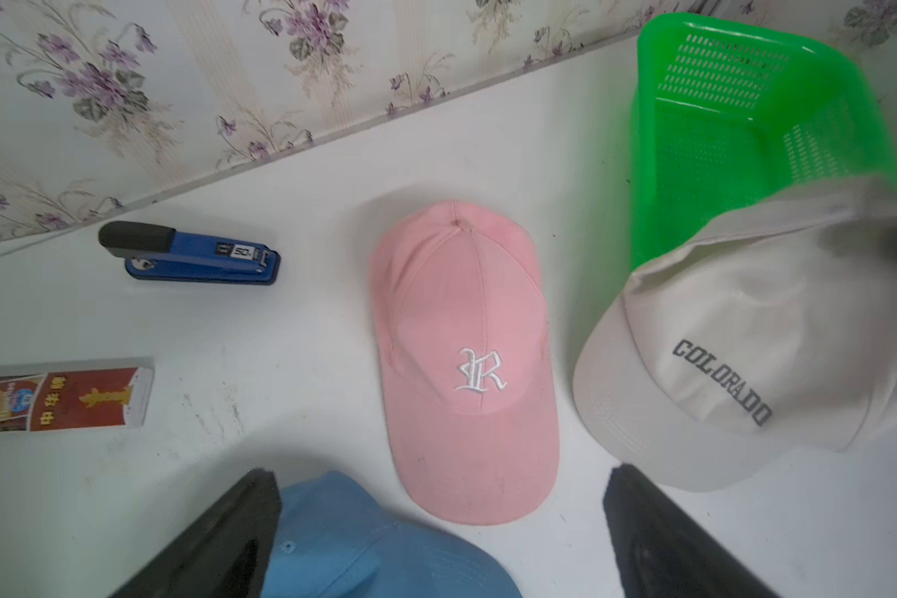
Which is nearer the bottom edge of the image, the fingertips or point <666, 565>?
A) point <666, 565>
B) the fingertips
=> A
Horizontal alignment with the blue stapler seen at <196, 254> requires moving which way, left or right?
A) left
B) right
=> A
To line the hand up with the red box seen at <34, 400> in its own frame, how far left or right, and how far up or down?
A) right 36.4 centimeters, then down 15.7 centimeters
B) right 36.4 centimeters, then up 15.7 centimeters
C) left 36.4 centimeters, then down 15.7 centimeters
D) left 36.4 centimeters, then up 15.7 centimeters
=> C
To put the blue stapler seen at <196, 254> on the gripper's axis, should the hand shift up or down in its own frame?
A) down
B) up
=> A
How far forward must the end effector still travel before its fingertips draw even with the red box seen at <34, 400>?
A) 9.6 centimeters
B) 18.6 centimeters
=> B
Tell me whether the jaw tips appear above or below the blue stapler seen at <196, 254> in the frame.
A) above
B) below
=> B
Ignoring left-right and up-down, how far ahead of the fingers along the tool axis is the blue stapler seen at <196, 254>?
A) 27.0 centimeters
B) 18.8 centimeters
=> A
